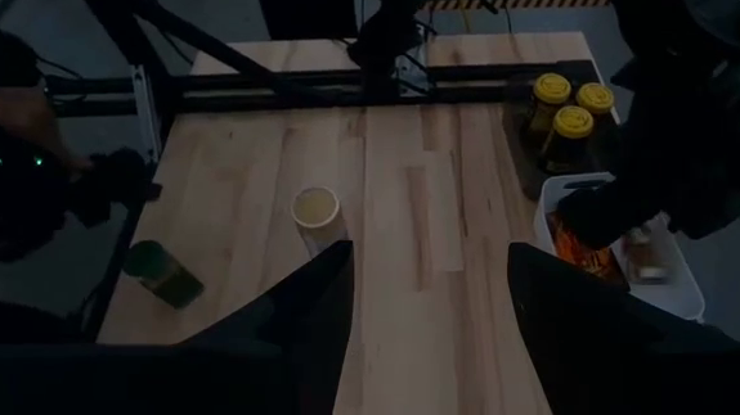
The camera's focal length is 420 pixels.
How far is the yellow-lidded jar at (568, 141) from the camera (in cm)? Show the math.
Real size ≈ 5.5 cm
Edges: (548, 136), (585, 146)
Size in pixels = √((585 − 548)² + (146 − 136)²) = 38 px
Depth = focal length × real size / size in pixels = 420 × 5.5 / 38 = 60.8 cm
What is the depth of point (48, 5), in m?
2.25
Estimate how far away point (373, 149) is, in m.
0.68
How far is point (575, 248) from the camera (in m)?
0.55
